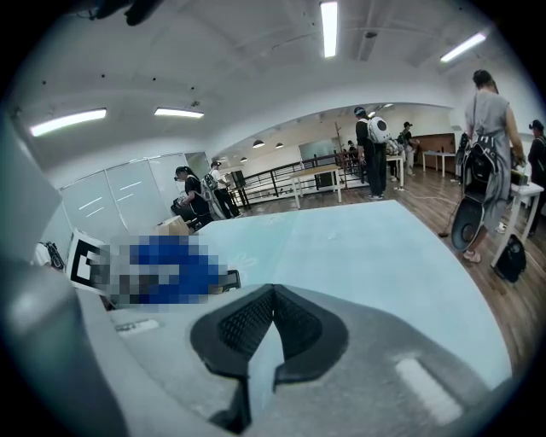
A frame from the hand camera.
### Camera distance of the spot at (319, 105)?
2.53 m

### Which of the spot at (180, 220) and the spot at (281, 206) is at the greater distance from the camera?
The spot at (281, 206)

### From the camera's point of view, is the spot at (261, 124) or the spot at (314, 236) farther away?
The spot at (261, 124)

### I need the actual distance from the spot at (261, 124) to the spot at (258, 102), not the on-screen one.
0.64 m

### How far back from the lens is the spot at (258, 102)?
2.88 m

### Tell me how far into the scene the spot at (265, 206) sits, measured from the camera.
3.74 m

### How far off is the spot at (314, 236) from the spot at (265, 206)?
3.35 m

